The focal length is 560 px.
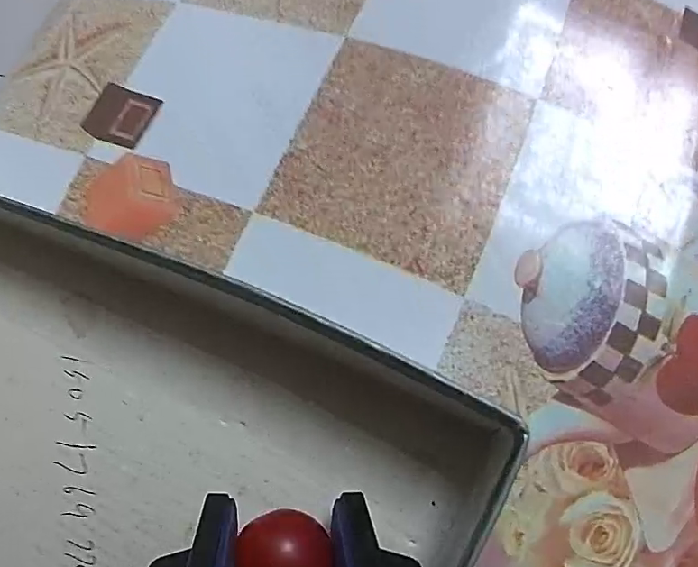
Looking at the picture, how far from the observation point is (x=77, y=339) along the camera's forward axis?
0.466 feet

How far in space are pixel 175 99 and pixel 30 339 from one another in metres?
0.088

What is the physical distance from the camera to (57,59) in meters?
0.176

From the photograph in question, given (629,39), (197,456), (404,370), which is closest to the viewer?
(404,370)

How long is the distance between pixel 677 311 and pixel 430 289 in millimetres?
68

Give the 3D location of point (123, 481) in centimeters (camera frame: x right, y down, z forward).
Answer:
(-5.9, 5.1, 13.1)

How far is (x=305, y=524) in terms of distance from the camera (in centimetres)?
11.1

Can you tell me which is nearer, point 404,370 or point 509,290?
point 404,370

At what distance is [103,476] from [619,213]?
0.157 m

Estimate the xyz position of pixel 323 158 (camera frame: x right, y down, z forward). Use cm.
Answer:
(-0.7, -3.6, 15.5)

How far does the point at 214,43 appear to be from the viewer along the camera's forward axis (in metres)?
0.170

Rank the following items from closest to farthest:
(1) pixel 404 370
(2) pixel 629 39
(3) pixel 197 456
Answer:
(1) pixel 404 370 → (3) pixel 197 456 → (2) pixel 629 39

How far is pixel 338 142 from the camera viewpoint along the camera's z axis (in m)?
0.156

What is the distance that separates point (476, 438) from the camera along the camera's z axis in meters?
0.126

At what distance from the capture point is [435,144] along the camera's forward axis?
15.2 centimetres

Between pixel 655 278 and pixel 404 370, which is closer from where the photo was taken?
pixel 404 370

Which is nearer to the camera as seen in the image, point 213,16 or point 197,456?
point 197,456

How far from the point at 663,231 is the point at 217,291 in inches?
4.65

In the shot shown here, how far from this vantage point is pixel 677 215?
13.7cm

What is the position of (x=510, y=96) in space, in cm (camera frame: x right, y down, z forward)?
(4.8, -5.6, 15.3)

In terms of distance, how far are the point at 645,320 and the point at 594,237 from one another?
0.025 metres

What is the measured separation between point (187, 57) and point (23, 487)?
146 millimetres

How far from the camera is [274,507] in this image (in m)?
0.126
